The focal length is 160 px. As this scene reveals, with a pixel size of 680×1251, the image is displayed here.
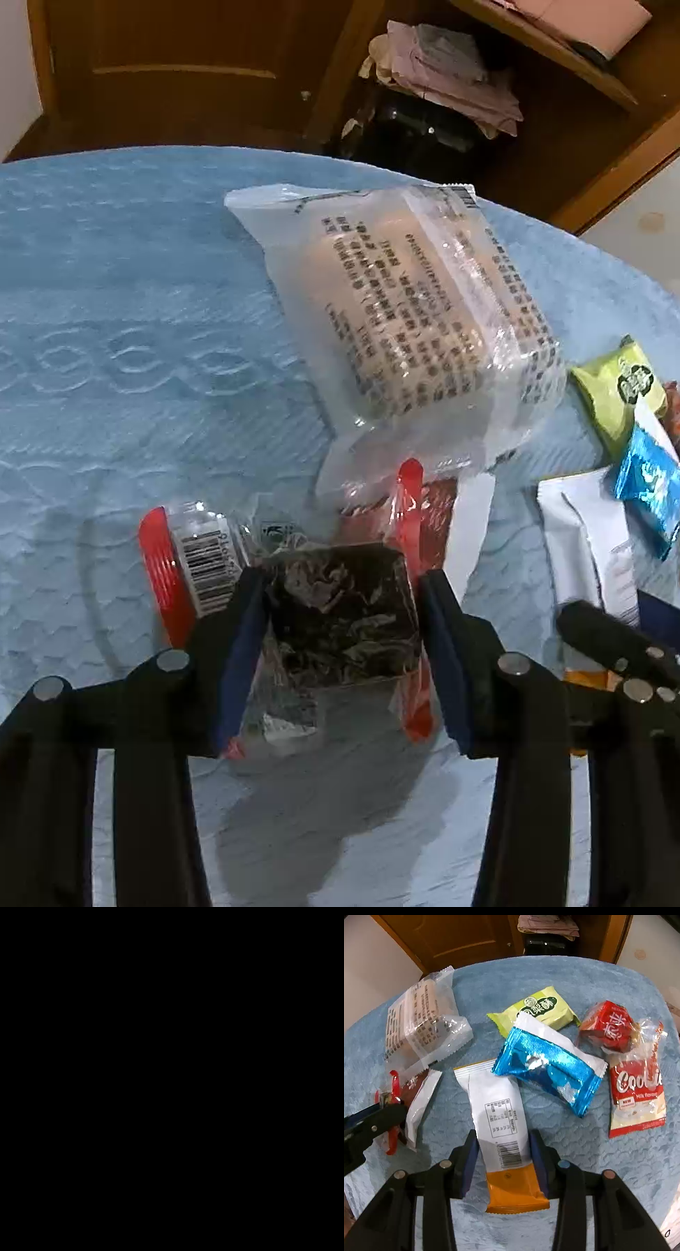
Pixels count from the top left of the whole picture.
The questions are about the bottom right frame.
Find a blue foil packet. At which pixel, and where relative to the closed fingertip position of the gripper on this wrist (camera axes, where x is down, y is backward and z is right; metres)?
(547,1067), offset (-0.055, 0.022, 0.030)

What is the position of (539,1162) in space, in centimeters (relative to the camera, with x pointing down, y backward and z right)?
(4.7, -8.4, 1.7)

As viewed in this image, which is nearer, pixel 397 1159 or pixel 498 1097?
pixel 498 1097

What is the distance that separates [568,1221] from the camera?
38mm

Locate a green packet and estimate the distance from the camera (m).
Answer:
(540, 1010), 0.117 m

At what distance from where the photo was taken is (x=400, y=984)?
0.815 metres

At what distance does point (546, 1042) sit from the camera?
10.5 centimetres

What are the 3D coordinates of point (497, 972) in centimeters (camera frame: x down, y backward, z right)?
(-12.8, -14.9, -1.4)

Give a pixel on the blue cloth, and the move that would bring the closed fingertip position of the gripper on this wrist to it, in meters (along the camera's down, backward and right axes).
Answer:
(581, 1160), offset (0.017, 0.019, 0.062)

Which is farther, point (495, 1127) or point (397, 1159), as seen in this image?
point (397, 1159)

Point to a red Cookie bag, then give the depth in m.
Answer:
[638,1101], 0.097 m

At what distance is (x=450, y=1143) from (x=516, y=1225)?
10.2 cm

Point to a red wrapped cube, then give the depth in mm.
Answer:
[609,1026], 89 mm

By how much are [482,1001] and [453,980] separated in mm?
63

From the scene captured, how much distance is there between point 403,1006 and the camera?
4.57 inches

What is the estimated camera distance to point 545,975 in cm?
14.0

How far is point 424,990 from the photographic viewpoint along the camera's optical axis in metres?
0.118

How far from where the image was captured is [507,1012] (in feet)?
0.400

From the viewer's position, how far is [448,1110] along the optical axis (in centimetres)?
13.0

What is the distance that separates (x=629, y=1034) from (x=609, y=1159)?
100 mm

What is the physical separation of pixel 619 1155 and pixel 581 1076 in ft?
0.260
